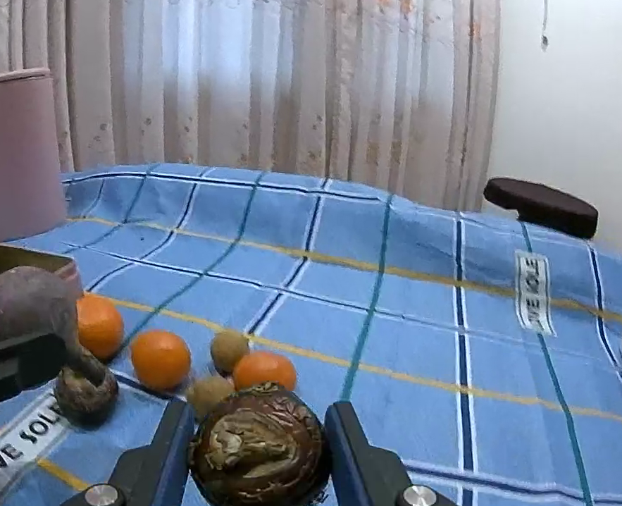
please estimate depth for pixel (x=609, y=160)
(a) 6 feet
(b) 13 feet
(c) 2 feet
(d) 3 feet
a
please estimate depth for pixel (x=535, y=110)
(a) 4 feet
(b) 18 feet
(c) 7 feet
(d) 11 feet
c
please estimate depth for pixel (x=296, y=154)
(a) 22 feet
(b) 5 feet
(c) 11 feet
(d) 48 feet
b
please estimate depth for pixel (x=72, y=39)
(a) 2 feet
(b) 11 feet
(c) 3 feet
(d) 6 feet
c
